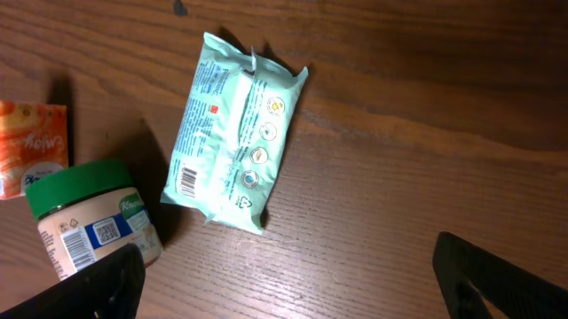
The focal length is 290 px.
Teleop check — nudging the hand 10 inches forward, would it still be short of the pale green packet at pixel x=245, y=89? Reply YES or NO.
NO

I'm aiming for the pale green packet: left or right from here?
Left, that's it.

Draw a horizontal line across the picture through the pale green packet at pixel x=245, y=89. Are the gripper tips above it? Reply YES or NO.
NO.

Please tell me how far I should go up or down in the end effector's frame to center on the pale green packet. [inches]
About 1.3 inches up.

